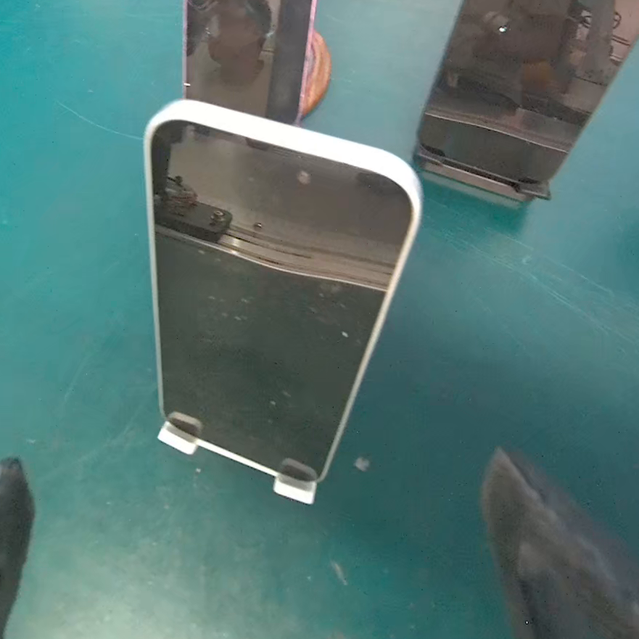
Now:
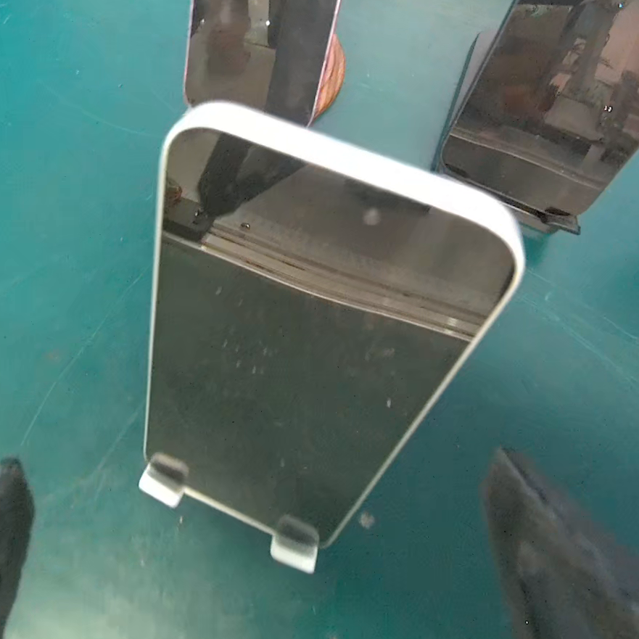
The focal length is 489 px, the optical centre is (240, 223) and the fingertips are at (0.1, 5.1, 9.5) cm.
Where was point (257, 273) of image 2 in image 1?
[242, 258]
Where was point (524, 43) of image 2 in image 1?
[477, 25]
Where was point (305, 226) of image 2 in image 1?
[272, 208]
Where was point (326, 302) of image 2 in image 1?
[298, 277]
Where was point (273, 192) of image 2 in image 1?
[237, 176]
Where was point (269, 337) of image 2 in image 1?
[256, 311]
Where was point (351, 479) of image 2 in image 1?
[332, 419]
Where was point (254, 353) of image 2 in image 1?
[244, 324]
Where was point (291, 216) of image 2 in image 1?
[259, 199]
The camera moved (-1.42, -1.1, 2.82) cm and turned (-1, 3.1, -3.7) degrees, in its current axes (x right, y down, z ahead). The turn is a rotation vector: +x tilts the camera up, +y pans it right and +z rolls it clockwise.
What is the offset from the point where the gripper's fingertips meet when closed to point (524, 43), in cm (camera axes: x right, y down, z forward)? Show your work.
Match in image 1: (477, 25)
Lens distortion: small
With the camera's turn undone = (477, 25) rotated by (1, -3.1, 3.7) degrees = (459, 35)
Shift in x = 459 - 524 = -65 px
Pixels from centre = 459 - 240 = 219 px
Depth = (focal length × move right - pixels from centre × move ahead) / shift = (489 × (-1.42) - 219 × 2.82) / (-65) = (-694.38 - 617.58) / (-65) = -1311.96 / (-65) = 20.2 cm
Right of the camera ≈ 11.8 cm
Down from the camera ≈ -6.9 cm
From the fingertips = (right, down, depth) - fingertips = (11.8, -6.9, 20.2) - (0.1, 5.1, 9.5) = (11.7, -12.0, 10.7) cm
If I closed now, would that point be between the fingertips? no
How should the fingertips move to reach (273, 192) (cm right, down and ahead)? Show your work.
Match in image 1: (237, 176)
Lens distortion: small
With the camera's turn undone = (237, 176) rotated by (1, -3.1, 3.7) degrees = (214, 166)
Shift in x = 214 - 273 = -59 px
Pixels from centre = 214 - 240 = -26 px
Depth = (focal length × move right - pixels from centre × move ahead) / shift = (489 × (-1.42) - (-26) × 2.82) / (-59) = (-694.38 - (-73.32)) / (-59) = -621.06 / (-59) = 10.5 cm
Right of the camera = (x - centre x) × depth / focal length = (273 - 240) × 10.5 / 489 = 0.7 cm
Down from the camera = (y - centre y) × depth / focal length = (192 - 223) × 10.5 / 489 = -0.7 cm
From the fingertips = (right, down, depth) - fingertips = (0.7, -0.7, 10.5) - (0.1, 5.1, 9.5) = (0.6, -5.8, 1.0) cm
If I closed now, would that point be between the fingertips? no
